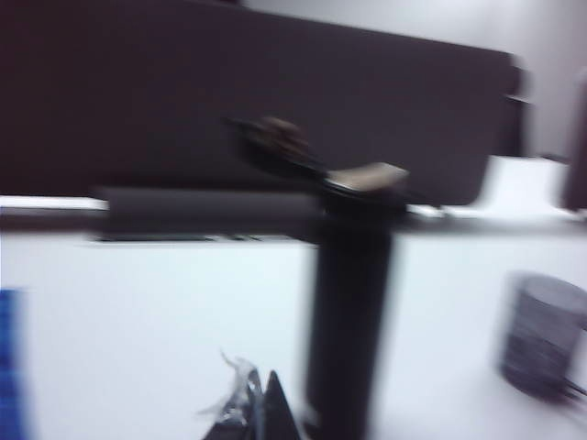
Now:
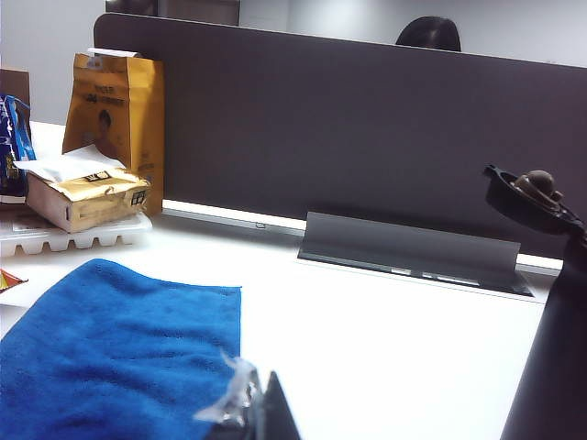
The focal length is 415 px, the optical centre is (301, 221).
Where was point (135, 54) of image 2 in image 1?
out of view
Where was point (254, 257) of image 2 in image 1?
[41, 248]
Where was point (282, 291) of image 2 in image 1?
[76, 282]
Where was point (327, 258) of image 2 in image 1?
[138, 235]
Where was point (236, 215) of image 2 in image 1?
[18, 203]
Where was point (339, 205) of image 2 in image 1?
[143, 177]
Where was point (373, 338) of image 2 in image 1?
[184, 311]
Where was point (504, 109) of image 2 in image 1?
[292, 69]
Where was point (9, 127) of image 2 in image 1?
out of view
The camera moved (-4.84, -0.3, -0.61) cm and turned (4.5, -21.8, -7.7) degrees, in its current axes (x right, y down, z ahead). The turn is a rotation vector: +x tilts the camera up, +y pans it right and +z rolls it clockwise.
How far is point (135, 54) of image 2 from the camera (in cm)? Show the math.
Same point in image 1: out of view, so can't triangulate
Estimated depth ≈ 69.5 cm
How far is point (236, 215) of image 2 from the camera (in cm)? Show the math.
Same point in image 1: (18, 203)
Lens distortion: small
With the camera's turn undone = (18, 203) rotated by (-4.5, 21.8, 7.7) degrees = (211, 214)
Disparity in x = 211 - 236 = -25 px
Pixels from centre = 211 - 301 = -90 px
Depth = (focal length * move right - pixels from centre * move ahead) / disparity = (415 * (-4.84) - (-90) * (-0.61)) / (-25) = (-2008.6 - 54.9) / (-25) = -2063.5 / (-25) = 82.5 cm
